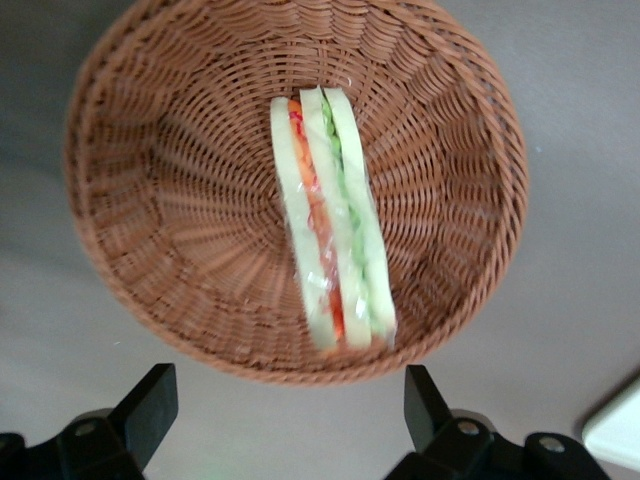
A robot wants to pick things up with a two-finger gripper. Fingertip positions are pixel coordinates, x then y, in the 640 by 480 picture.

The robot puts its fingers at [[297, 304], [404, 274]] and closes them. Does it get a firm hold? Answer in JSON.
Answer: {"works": true}

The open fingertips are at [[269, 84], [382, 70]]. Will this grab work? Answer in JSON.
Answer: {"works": false, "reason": "slips"}

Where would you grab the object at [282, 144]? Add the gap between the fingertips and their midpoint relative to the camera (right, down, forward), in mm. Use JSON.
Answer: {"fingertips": [[293, 304], [401, 252]], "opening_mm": 70, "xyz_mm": [12, 19, 217]}

